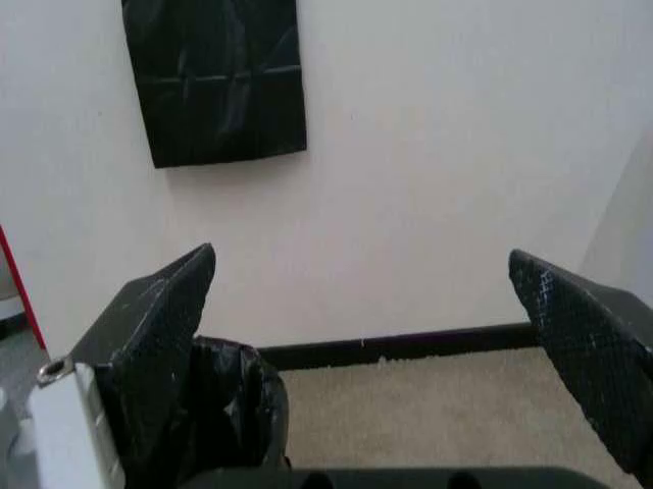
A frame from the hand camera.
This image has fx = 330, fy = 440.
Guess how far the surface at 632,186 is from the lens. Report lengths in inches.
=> 26.5 inches
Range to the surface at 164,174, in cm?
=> 68.0 centimeters
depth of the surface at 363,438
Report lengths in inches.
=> 25.8 inches
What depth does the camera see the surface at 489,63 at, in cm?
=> 60.9 centimeters
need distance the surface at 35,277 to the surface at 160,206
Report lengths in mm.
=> 341 millimeters
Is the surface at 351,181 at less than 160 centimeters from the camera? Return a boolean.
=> True
